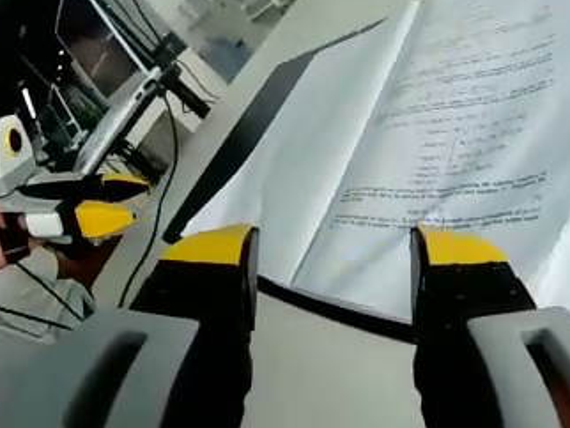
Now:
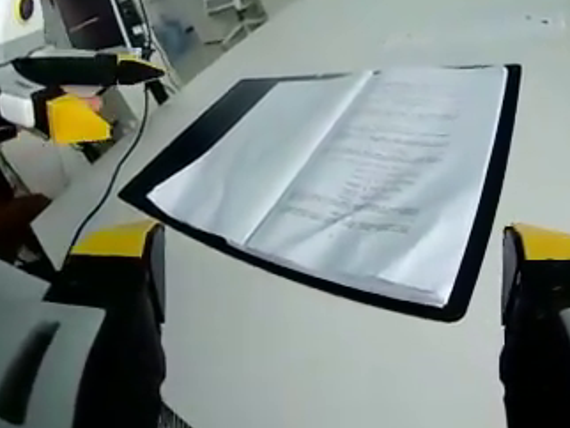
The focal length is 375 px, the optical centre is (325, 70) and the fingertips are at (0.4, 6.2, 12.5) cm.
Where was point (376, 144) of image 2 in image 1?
[449, 87]
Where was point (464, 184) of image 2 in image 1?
out of view
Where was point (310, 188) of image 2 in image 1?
[370, 179]
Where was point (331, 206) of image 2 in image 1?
[405, 200]
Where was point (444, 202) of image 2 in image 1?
out of view
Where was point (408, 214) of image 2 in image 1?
[528, 187]
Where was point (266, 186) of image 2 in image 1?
[311, 190]
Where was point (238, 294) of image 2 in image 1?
[292, 359]
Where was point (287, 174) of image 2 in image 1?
[337, 165]
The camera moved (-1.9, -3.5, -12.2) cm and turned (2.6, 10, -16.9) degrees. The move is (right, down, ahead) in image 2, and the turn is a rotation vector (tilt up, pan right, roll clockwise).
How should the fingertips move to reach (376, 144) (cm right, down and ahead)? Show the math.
Same point in image 1: (449, 87)
Lens distortion: small
With the camera's turn undone = (449, 87) rotated by (-2.6, -10, 16.9) degrees = (369, 128)
Disparity in y = 128 - 144 = -16 px
Pixels from centre = 128 - 70 = 58 px
Depth = (focal length * move down - pixels from centre * move ahead) / disparity = (375 * (-3.5) - 58 * (-12.2)) / (-16) = (-1312.5 - (-707.6)) / (-16) = -604.9 / (-16) = 37.8 cm
Right of the camera ≈ 5.2 cm
Down from the camera ≈ 7.6 cm
From the fingertips = (right, down, depth) - fingertips = (5.2, 7.6, 37.8) - (0.4, 6.2, 12.5) = (4.8, 1.4, 25.3) cm
If I closed now, would that point be between the fingertips? no
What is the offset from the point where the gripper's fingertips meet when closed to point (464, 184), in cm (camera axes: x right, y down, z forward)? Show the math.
Same point in image 1: out of view, so can't triangulate
Estimated depth ≈ 28.4 cm
Right of the camera ≈ 11.5 cm
Down from the camera ≈ 9.5 cm
From the fingertips = (right, down, depth) - fingertips = (11.5, 9.5, 28.4) - (0.4, 6.2, 12.5) = (11.1, 3.3, 15.9) cm
If I closed now, would that point be between the fingertips? no
